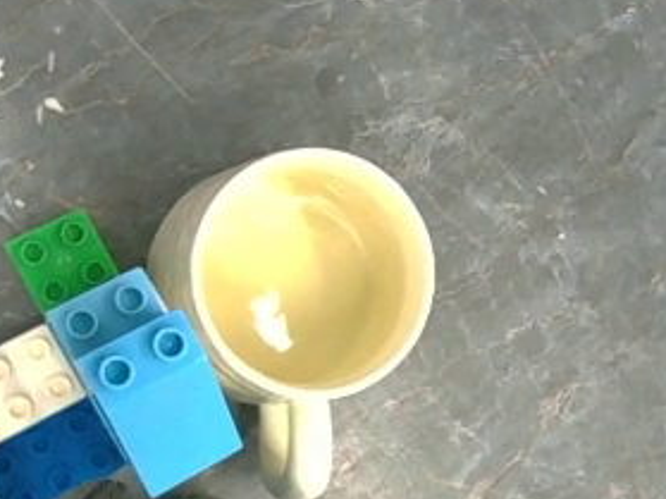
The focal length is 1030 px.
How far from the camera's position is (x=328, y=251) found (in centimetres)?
45.1

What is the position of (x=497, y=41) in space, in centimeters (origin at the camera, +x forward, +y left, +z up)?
(49.7, -7.9, 9.7)

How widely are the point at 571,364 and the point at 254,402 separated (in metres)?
0.164

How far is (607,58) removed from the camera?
1.684 feet

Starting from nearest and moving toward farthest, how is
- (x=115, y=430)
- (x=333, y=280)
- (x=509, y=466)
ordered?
1. (x=115, y=430)
2. (x=333, y=280)
3. (x=509, y=466)

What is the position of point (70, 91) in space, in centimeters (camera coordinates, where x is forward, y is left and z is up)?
(44.1, 10.5, 6.2)

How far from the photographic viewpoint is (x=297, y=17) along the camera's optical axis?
1.543 ft

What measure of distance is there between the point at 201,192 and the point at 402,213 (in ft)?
0.262

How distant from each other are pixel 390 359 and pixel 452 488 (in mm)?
119

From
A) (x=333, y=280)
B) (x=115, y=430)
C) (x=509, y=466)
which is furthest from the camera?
(x=509, y=466)

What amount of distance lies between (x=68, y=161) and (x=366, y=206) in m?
0.125

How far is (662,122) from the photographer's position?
0.519m

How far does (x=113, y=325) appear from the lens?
323mm

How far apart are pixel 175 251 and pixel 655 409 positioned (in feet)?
0.852

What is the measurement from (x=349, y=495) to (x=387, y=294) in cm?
10.3

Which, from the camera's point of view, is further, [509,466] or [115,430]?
[509,466]

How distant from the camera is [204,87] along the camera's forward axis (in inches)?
17.95

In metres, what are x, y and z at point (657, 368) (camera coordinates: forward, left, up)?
(0.506, -0.165, -0.060)

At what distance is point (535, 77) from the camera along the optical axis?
1.644 feet

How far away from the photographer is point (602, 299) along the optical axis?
0.501 m

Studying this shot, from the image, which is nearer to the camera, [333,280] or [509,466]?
[333,280]

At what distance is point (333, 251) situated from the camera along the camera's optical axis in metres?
0.449
